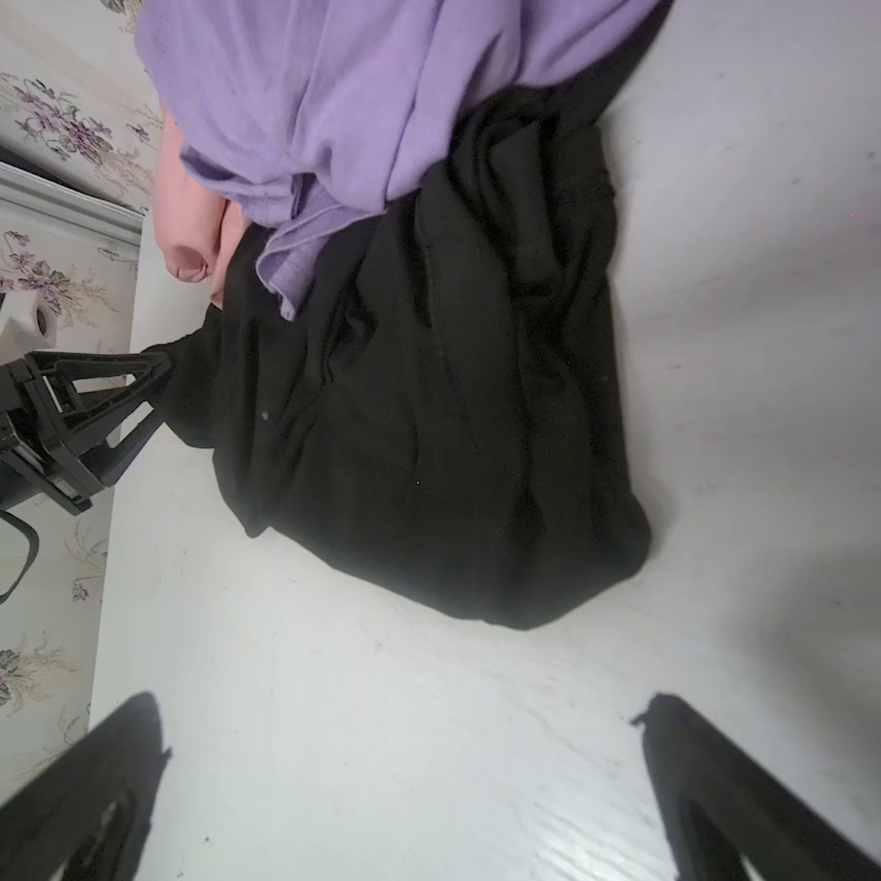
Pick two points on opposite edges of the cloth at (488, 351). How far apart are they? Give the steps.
True span ≈ 13.8 cm
Edge pixels: (404, 196), (614, 582)
Span in the image = sqrt((614 - 404)^2 + (582 - 196)^2) = 439 px
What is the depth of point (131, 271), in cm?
72.2
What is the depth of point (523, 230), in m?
0.143
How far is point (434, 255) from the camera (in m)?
0.160
